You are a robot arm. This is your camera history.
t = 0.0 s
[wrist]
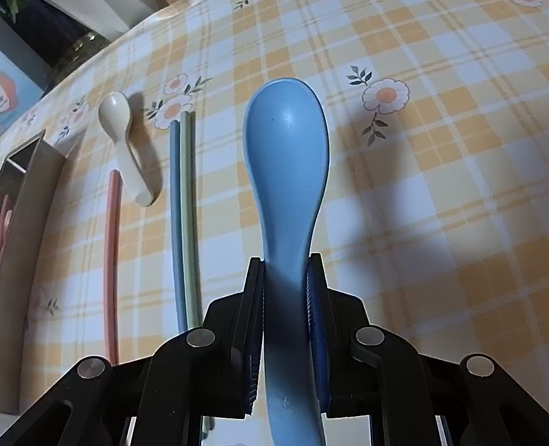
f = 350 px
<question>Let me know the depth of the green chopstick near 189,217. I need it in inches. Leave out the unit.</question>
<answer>8.7</answer>
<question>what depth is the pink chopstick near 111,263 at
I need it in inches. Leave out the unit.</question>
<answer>9.3</answer>
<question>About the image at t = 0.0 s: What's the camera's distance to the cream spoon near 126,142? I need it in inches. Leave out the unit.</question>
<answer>10.3</answer>
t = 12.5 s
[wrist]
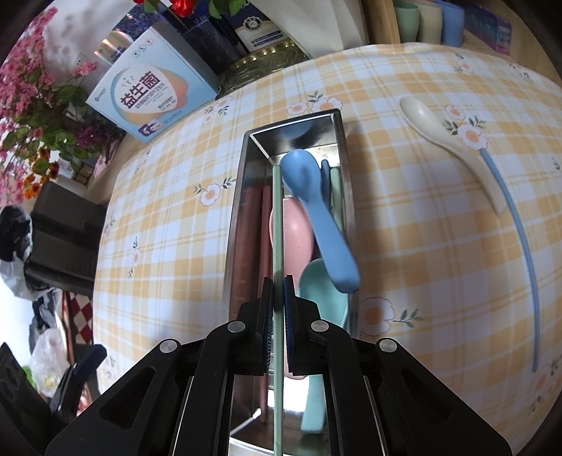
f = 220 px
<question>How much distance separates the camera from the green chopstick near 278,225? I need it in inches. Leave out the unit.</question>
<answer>5.5</answer>
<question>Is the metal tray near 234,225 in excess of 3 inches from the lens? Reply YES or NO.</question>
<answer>YES.</answer>
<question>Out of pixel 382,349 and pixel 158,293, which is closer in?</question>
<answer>pixel 382,349</answer>
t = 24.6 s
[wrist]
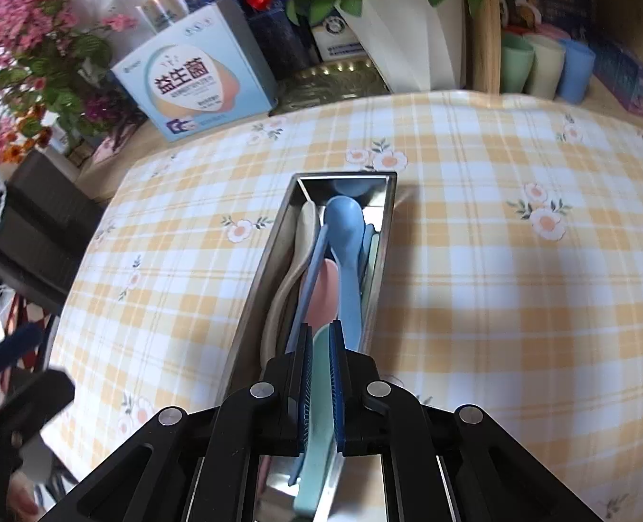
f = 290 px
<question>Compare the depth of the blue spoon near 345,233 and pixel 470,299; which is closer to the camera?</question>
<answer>pixel 470,299</answer>
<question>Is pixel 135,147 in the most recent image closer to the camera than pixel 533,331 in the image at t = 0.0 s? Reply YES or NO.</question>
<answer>NO.</answer>
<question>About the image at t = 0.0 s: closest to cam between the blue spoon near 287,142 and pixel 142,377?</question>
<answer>pixel 142,377</answer>
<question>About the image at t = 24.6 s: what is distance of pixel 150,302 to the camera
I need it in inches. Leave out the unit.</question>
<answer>11.8</answer>
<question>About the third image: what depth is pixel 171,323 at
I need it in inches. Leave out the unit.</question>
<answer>10.8</answer>
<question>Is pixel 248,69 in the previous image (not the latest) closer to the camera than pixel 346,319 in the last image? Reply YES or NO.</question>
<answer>NO.</answer>
